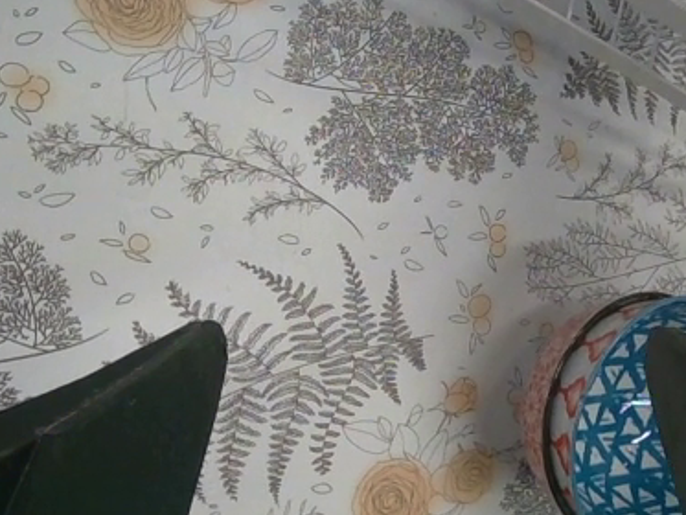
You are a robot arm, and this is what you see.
The remaining forward travel before the fingers are even with the blue-and-white patterned bowl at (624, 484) is 37 millimetres.
The left/right displacement of the blue-and-white patterned bowl relative to the tool tip is 78 millimetres right.
